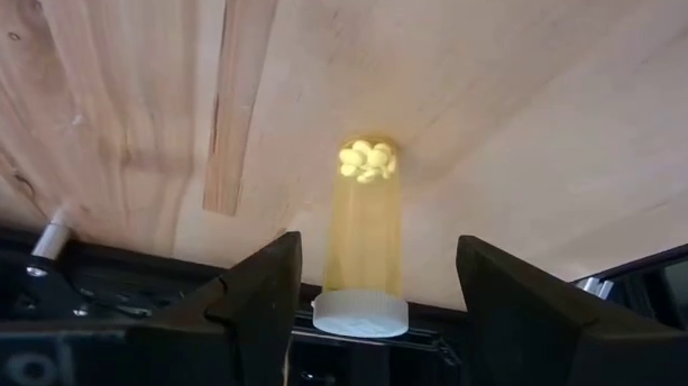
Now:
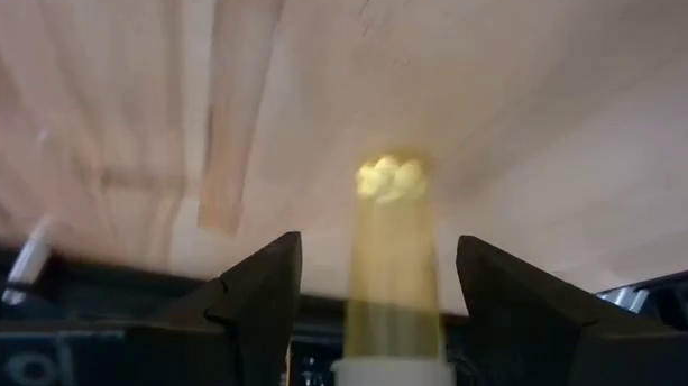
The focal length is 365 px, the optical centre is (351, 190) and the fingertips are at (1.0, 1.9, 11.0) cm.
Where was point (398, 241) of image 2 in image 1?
[371, 224]
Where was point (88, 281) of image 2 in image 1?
[100, 262]
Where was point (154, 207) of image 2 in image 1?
[164, 189]
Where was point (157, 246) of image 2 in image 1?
[165, 228]
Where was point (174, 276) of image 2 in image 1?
[177, 259]
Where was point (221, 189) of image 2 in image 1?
[224, 172]
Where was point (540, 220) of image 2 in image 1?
[498, 205]
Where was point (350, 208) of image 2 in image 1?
[332, 189]
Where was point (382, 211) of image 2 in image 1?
[357, 193]
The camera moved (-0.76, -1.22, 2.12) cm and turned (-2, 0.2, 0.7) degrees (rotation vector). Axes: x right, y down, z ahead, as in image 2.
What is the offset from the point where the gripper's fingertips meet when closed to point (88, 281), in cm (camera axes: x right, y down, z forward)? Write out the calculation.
Same point in image 1: (100, 262)
Lens distortion: small
With the camera's turn undone = (100, 262) rotated by (2, -0.2, -0.7) degrees = (101, 252)
Disparity in y = 252 - 281 = -29 px
Pixels from centre = 252 - 190 = 62 px
Depth = (focal length · move down - pixels from centre · move ahead) / disparity = (365 · (-1.22) - 62 · 2.12) / (-29) = (-445.3 - 131.44) / (-29) = -576.74 / (-29) = 19.9 cm
Right of the camera ≈ -14.6 cm
Down from the camera ≈ 5.0 cm
From the fingertips = (right, down, depth) - fingertips = (-14.6, 5.0, 19.9) - (1.0, 1.9, 11.0) = (-15.6, 3.1, 8.9) cm
Between the fingers? no
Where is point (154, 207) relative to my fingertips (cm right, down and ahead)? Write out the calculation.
Same point in image 1: (164, 189)
Lens distortion: small
With the camera's turn undone = (164, 189) rotated by (2, -0.2, -0.7) degrees = (162, 179)
Disparity in y = 179 - 207 = -28 px
Pixels from centre = 179 - 190 = -11 px
Depth = (focal length · move down - pixels from centre · move ahead) / disparity = (365 · (-1.22) - (-11) · 2.12) / (-28) = (-445.3 - (-23.32)) / (-28) = -421.98 / (-28) = 15.1 cm
Right of the camera ≈ -8.3 cm
Down from the camera ≈ 0.7 cm
From the fingertips = (right, down, depth) - fingertips = (-8.3, 0.7, 15.1) - (1.0, 1.9, 11.0) = (-9.3, -1.2, 4.1) cm
Between the fingers? no
